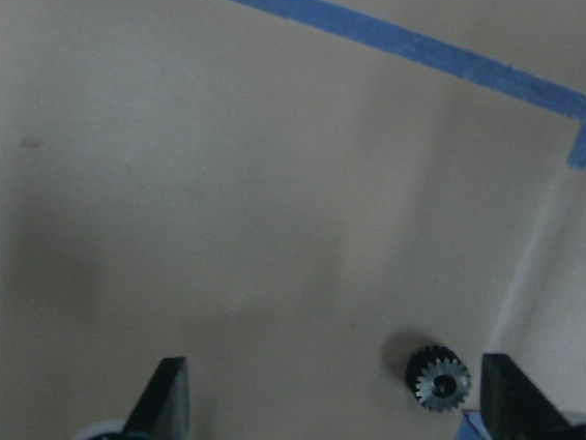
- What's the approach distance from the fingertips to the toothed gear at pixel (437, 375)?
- 1.5 cm
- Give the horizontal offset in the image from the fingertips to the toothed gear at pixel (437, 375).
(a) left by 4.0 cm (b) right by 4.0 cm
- (b) right by 4.0 cm
